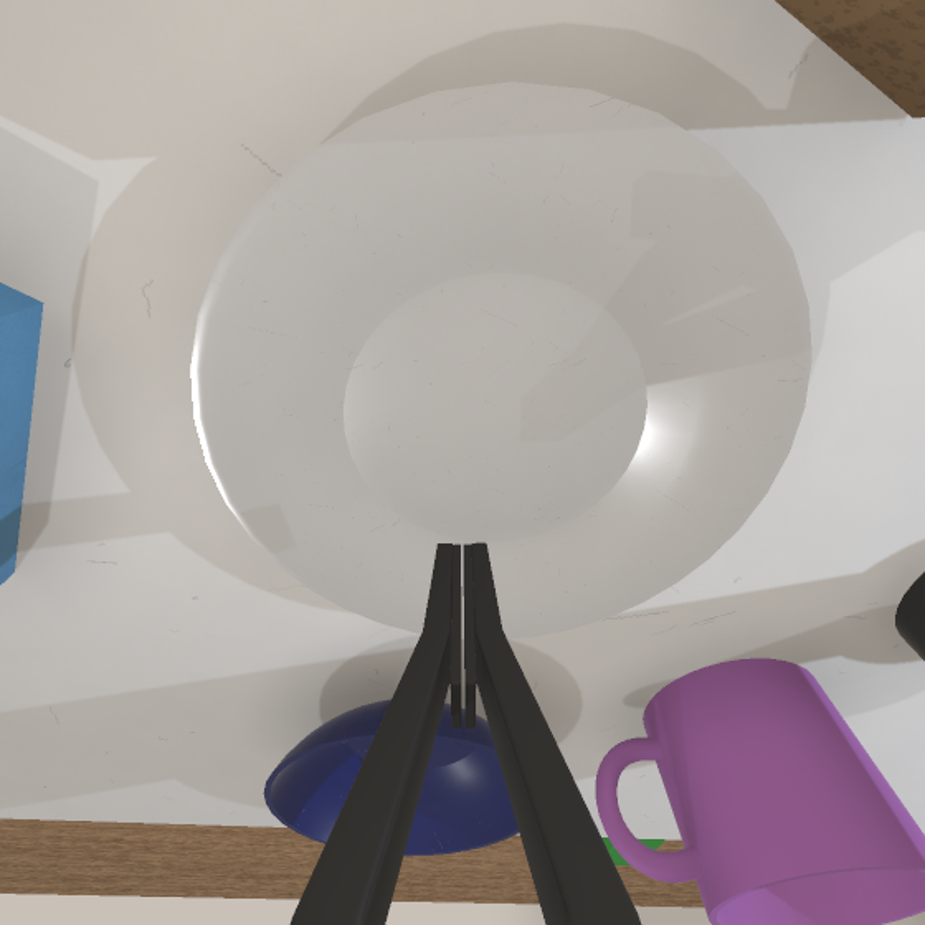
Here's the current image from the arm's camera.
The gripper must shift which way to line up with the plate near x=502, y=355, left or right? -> Right
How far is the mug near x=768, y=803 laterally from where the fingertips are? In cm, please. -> Right by 12.0 centimetres
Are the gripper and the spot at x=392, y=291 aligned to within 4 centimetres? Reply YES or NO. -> NO
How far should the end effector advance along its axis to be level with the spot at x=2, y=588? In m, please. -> 0.046 metres
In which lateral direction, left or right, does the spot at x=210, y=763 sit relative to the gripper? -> Left
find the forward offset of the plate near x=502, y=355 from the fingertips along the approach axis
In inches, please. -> 1.6 inches
